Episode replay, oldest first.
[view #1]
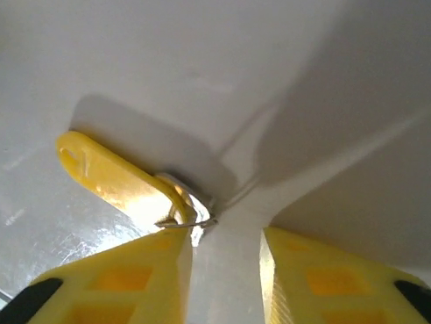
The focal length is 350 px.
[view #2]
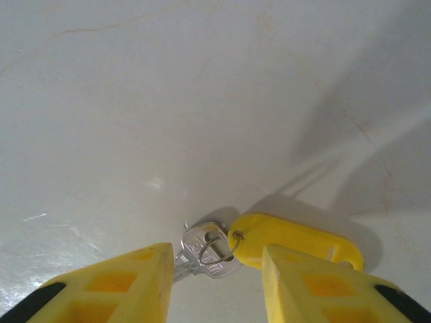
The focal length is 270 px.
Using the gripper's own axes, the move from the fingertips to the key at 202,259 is 0.3 inches left, 0.5 inches down and 0.4 inches forward.
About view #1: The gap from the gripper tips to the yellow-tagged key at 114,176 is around 1.5 inches.
